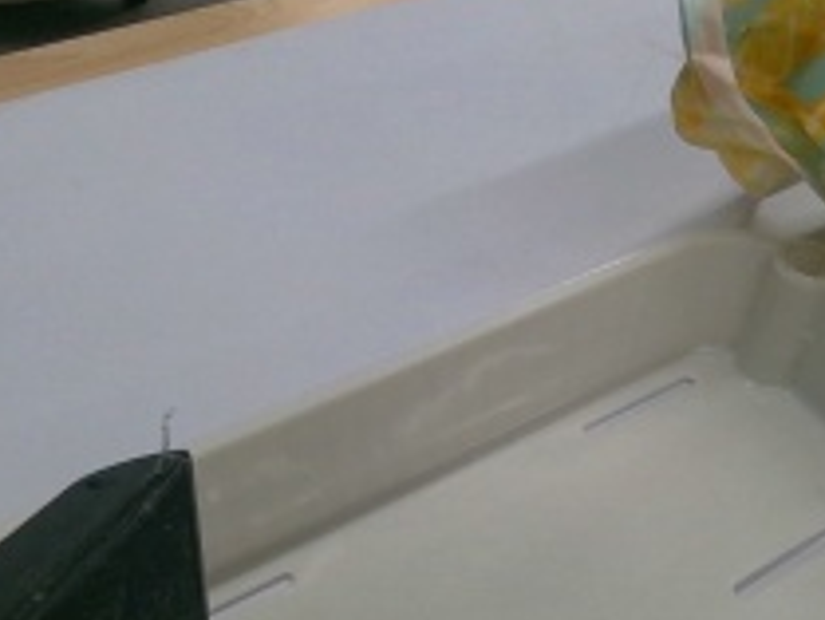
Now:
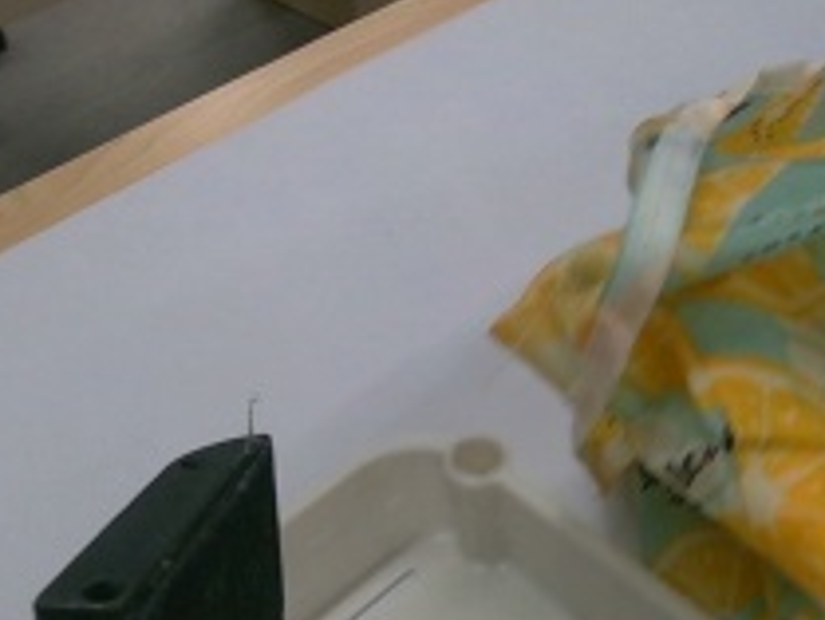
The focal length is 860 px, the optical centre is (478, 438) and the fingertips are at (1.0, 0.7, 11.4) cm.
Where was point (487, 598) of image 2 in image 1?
[764, 419]
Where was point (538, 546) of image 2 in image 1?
out of view
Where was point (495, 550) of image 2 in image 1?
[785, 373]
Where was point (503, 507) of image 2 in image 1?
out of view
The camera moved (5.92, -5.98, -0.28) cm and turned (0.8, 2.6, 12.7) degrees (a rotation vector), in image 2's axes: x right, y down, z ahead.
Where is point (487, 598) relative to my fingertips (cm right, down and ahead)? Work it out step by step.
Match in image 1: (764, 419)
Lens distortion: small
Corrected for the turn = (764, 419) rotated by (-0.8, -2.6, -12.7) degrees = (712, 374)
Shift in x = 712 - 487 = 225 px
Pixels from centre = 712 - 478 = 234 px
Depth = (focal length * move right - pixels from centre * move ahead) / shift = (860 * 5.92 - 234 * (-0.28)) / 225 = (5091.2 - (-65.52)) / 225 = 5156.72 / 225 = 22.9 cm
Right of the camera = (x - centre x) * depth / focal length = (487 - 478) * 22.9 / 860 = 0.2 cm
Down from the camera = (y - centre y) * depth / focal length = (598 - 438) * 22.9 / 860 = 4.3 cm
From the fingertips = (right, down, depth) - fingertips = (0.2, 4.3, 22.9) - (1.0, 0.7, 11.4) = (-0.8, 3.6, 11.5) cm
Would the fingertips close on that exact spot? no
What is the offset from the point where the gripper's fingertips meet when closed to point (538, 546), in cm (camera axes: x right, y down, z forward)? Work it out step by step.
Match in image 1: out of view, so can't triangulate
Estimated depth ~ 21.4 cm
Right of the camera = (x - centre x) * depth / focal length = (538 - 478) * 21.4 / 860 = 1.5 cm
Down from the camera = (y - centre y) * depth / focal length = (546 - 438) * 21.4 / 860 = 2.7 cm
From the fingertips = (right, down, depth) - fingertips = (1.5, 2.7, 21.4) - (1.0, 0.7, 11.4) = (0.5, 2.0, 10.0) cm
Would the fingertips close on that exact spot? no
